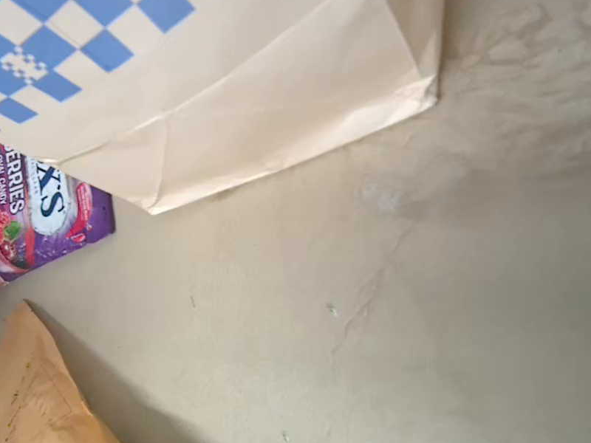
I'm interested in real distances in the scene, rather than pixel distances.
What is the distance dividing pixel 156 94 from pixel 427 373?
13.1 centimetres

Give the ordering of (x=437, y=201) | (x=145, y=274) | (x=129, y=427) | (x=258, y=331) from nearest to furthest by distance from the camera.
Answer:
1. (x=437, y=201)
2. (x=258, y=331)
3. (x=129, y=427)
4. (x=145, y=274)

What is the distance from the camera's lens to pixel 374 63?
18.4 centimetres

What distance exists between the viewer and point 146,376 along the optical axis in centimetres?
25.0

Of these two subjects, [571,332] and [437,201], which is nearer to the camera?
[571,332]

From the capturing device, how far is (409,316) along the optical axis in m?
0.192

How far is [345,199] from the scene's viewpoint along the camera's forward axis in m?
0.219

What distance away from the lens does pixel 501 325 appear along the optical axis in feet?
0.579

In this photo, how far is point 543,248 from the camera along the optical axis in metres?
0.177

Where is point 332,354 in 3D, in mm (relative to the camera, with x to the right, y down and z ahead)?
(14, 51, 203)

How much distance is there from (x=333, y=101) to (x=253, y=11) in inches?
2.18

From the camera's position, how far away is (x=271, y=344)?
21.8 centimetres

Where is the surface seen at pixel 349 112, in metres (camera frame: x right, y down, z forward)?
(0.019, -0.039, 0.205)

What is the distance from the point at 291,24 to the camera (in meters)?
0.156

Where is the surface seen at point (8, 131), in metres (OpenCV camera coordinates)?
(-0.108, -0.031, 0.177)

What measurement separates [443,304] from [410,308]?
0.012 meters

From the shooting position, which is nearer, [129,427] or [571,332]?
[571,332]

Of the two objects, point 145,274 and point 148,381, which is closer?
point 148,381

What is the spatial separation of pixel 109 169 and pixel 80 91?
5.7 cm

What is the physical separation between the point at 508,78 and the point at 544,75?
0.011 metres

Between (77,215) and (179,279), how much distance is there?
0.094 m

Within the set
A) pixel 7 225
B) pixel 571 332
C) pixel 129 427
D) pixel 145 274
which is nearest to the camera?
pixel 571 332

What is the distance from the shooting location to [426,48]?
192mm
